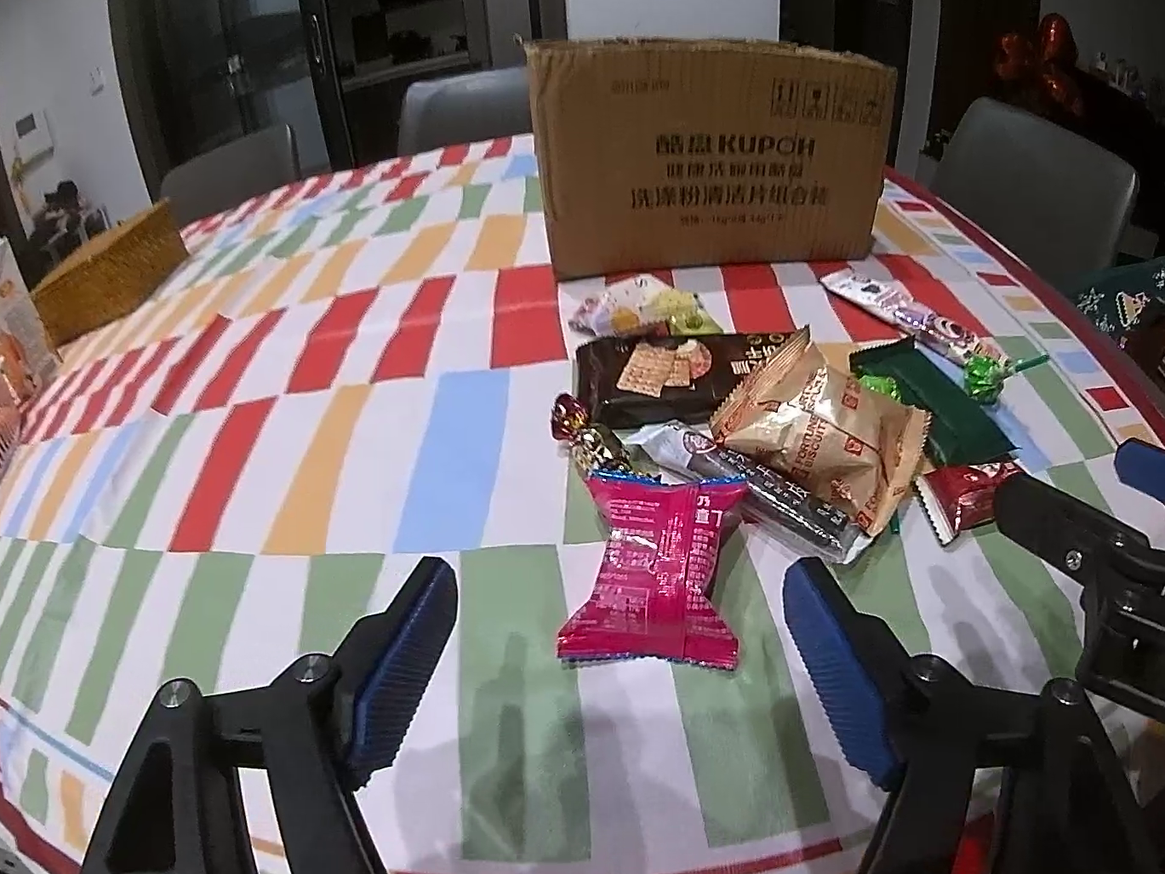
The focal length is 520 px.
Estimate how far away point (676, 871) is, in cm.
10.6
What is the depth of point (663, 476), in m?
0.215
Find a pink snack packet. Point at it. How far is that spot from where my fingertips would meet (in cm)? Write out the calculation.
Where the fingertips would meet: pixel (617, 563), depth ≈ 13.1 cm
Pink snack packet: pixel (647, 606), depth ≈ 14.9 cm
Forward = object depth - fingertip depth = 14.9 - 13.1 = 1.8 cm
Right of the fingertips ≈ 0.9 cm
Down from the fingertips ≈ 1.8 cm
Total distance = √(forward² + right² + down²) = √(1.8² + 0.9² + 1.8²) = 2.7 cm
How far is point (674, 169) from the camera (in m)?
0.285
